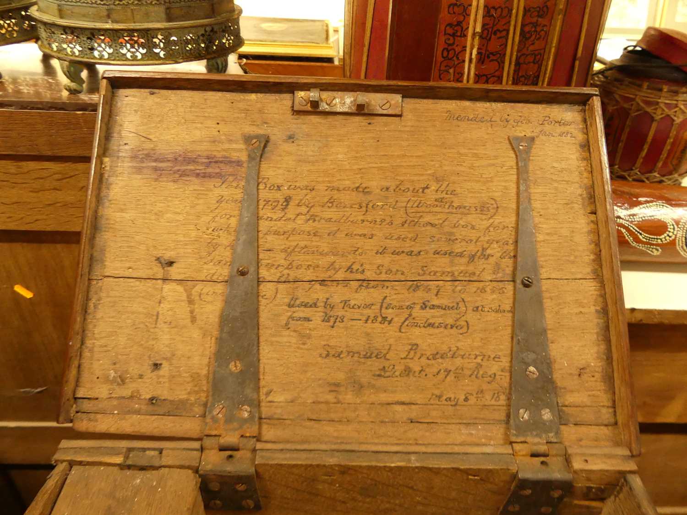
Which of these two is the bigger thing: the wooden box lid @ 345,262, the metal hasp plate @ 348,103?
the wooden box lid
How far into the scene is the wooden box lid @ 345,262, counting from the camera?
57.7 cm
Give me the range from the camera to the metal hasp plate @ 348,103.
60.1 cm
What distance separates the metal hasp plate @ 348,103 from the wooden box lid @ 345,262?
14.8 cm
